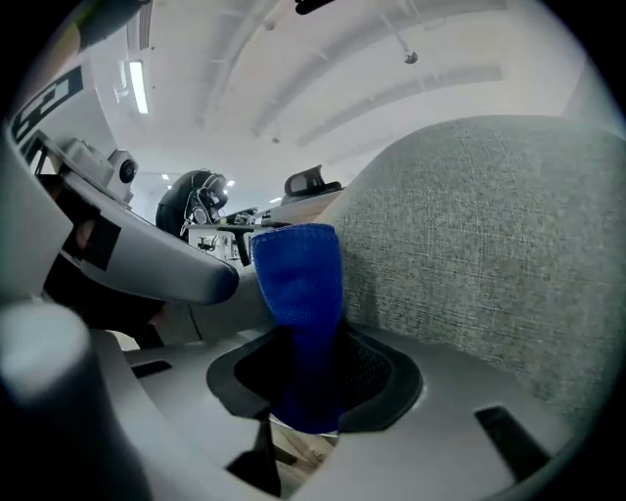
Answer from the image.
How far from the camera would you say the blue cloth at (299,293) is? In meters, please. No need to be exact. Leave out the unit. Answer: 0.1
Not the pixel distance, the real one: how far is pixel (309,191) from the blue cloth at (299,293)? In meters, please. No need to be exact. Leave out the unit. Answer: 0.9
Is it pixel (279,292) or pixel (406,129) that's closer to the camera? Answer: pixel (279,292)
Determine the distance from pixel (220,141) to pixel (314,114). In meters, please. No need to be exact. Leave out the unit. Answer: 2.4
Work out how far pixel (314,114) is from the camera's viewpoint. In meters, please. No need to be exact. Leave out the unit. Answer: 2.7
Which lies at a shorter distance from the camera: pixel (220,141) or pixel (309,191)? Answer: pixel (309,191)
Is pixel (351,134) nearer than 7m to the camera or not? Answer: Yes.
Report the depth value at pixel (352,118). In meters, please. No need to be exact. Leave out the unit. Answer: 2.8
